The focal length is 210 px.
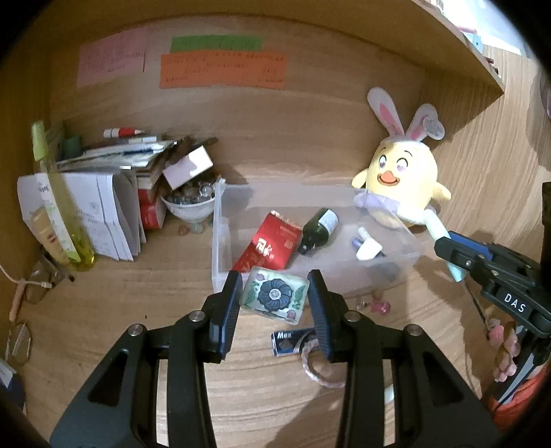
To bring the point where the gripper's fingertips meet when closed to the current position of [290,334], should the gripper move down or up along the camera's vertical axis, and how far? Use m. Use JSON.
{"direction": "down", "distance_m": 0.082}

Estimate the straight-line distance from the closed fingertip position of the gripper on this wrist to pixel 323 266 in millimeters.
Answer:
76

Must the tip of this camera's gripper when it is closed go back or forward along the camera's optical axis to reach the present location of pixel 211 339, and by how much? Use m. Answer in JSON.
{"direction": "back", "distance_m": 0.063}

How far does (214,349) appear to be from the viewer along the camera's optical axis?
6.3 centimetres

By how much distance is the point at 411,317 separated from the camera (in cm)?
22.7

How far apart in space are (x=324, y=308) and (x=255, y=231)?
263 millimetres

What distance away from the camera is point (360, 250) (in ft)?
0.943

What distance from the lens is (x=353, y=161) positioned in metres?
0.429

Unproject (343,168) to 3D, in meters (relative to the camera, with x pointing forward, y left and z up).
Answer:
(0.435, -0.148, 0.118)

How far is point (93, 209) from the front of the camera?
0.193 m

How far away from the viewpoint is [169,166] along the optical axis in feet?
0.902

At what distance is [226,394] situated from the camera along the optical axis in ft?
0.476

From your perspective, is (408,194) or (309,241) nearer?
(309,241)

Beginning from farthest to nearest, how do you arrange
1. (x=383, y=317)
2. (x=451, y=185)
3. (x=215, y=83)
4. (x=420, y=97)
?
(x=420, y=97) → (x=451, y=185) → (x=215, y=83) → (x=383, y=317)

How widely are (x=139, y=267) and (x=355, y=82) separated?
0.481m

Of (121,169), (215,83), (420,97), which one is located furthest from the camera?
(420,97)

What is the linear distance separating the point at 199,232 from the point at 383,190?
32.5cm

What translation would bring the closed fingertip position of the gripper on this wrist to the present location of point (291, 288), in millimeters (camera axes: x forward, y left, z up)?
(-16, -9, -2)

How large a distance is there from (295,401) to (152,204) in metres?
0.306

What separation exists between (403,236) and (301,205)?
0.166 m

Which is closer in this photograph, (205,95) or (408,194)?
(205,95)

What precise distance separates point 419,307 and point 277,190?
280 mm

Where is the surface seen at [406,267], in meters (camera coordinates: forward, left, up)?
(0.238, -0.173, -0.060)

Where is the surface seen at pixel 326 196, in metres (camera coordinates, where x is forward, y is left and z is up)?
(0.337, -0.084, 0.043)

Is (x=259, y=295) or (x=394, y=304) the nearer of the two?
(x=259, y=295)

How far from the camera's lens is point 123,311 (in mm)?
190

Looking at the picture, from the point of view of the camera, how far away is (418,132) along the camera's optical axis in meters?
0.322
